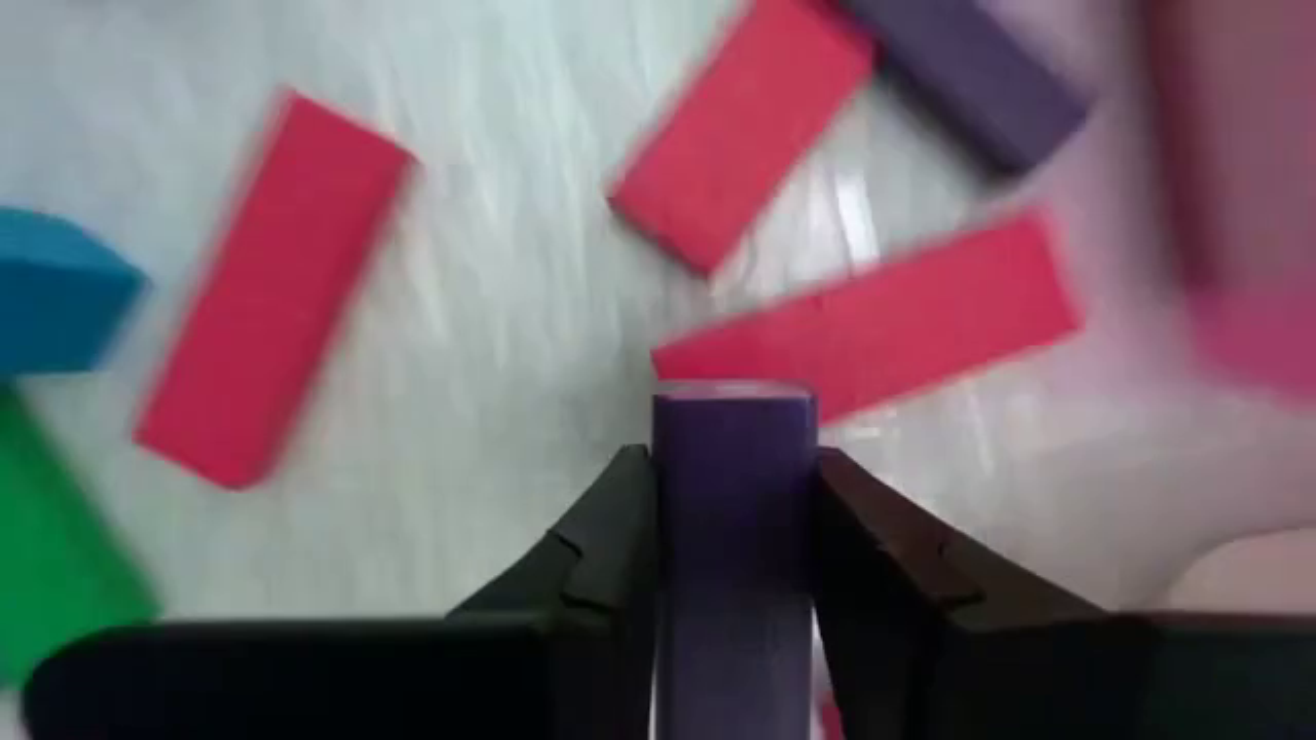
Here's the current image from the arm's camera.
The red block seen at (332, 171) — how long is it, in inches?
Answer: 3.4 in
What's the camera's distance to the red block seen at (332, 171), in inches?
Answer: 5.9 in
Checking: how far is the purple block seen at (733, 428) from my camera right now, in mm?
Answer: 96 mm
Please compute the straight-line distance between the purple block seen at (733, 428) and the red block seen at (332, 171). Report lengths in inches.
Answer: 4.4 in
